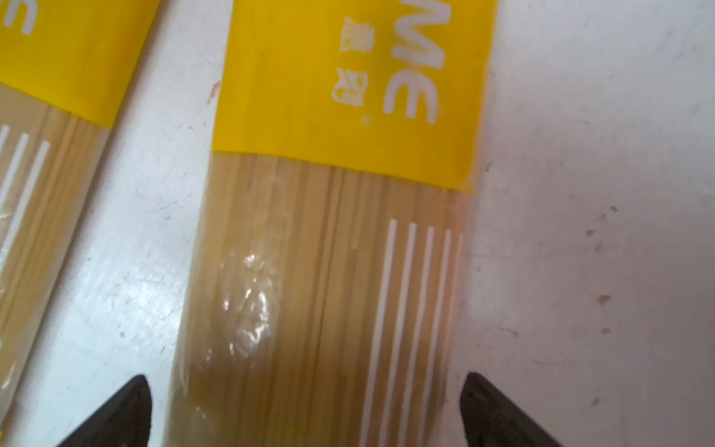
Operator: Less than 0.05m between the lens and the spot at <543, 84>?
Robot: No
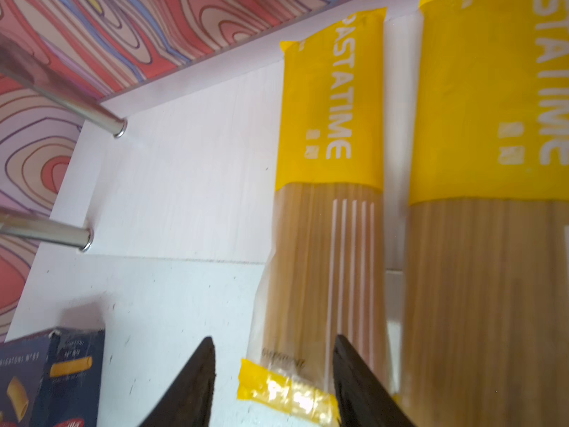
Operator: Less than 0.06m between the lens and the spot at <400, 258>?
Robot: No
